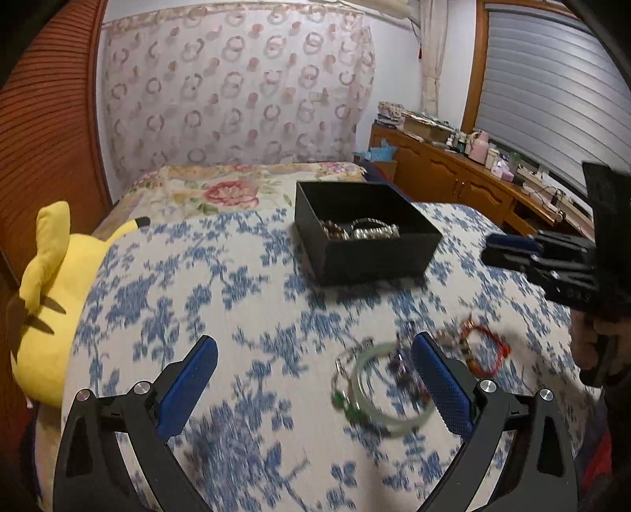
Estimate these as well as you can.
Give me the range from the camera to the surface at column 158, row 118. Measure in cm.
133.2 centimeters
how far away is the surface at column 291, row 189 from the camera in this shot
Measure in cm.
107.7 centimeters
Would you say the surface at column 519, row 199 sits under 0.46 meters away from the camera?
no
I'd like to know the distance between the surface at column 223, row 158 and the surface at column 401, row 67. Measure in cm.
188.8 centimeters
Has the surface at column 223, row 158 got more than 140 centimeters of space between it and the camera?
yes
